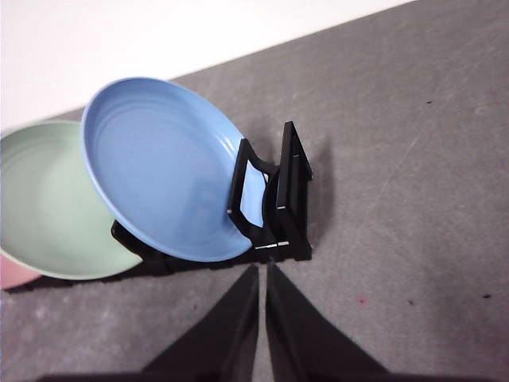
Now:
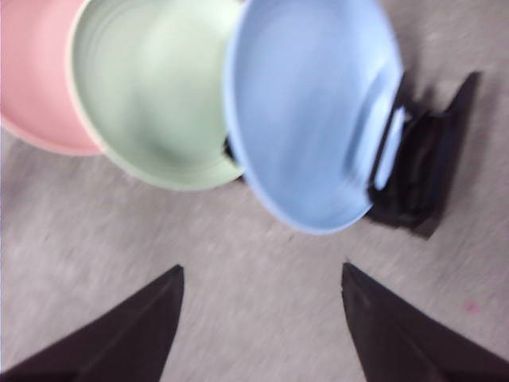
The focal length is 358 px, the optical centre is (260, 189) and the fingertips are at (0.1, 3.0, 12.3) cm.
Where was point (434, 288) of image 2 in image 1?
[327, 295]
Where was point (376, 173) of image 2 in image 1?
[239, 205]
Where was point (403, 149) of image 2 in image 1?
[266, 197]
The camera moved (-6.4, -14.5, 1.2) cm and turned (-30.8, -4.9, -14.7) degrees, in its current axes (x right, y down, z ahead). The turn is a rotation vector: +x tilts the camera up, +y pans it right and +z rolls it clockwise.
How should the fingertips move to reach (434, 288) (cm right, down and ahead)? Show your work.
Match in image 1: (327, 295)
Lens distortion: small
Corrected for the turn = (327, 295) rotated by (30.8, 4.9, 14.7) degrees = (354, 118)
Parallax in y = 118 - 288 = -170 px
Pixels from centre = 118 - 189 = -71 px
Depth = (focal length · move down - pixels from centre · move ahead) / parallax = (358 · (-14.5) - (-71) · 1.2) / (-170) = (-5191 - (-85.2)) / (-170) = -5105.8 / (-170) = 30.0 cm
Right of the camera = (x - centre x) · depth / focal length = (434 - 260) · 30.0 / 358 = 14.6 cm
Down from the camera = (y - centre y) · depth / focal length = (288 - 189) · 30.0 / 358 = 8.3 cm
From the fingertips = (right, down, depth) - fingertips = (14.6, 8.3, 30.0) - (0.1, 3.0, 12.3) = (14.5, 5.3, 17.7) cm
Between the fingers? no
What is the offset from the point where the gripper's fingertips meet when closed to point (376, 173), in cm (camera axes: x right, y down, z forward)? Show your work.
Match in image 1: (239, 205)
Lens distortion: small
Corrected for the turn = (239, 205) rotated by (30.8, 4.9, 14.7) degrees = (293, -4)
Parallax in y = -4 - 173 = -177 px
Pixels from centre = -4 - 189 = -193 px
Depth = (focal length · move down - pixels from centre · move ahead) / parallax = (358 · (-14.5) - (-193) · 1.2) / (-177) = (-5191 - (-231.6)) / (-177) = -4959.4 / (-177) = 28.0 cm
Right of the camera = (x - centre x) · depth / focal length = (376 - 260) · 28.0 / 358 = 9.1 cm
Down from the camera = (y - centre y) · depth / focal length = (173 - 189) · 28.0 / 358 = -1.3 cm
From the fingertips = (right, down, depth) - fingertips = (9.1, -1.3, 28.0) - (0.1, 3.0, 12.3) = (9.0, -4.3, 15.7) cm
Between the fingers? no
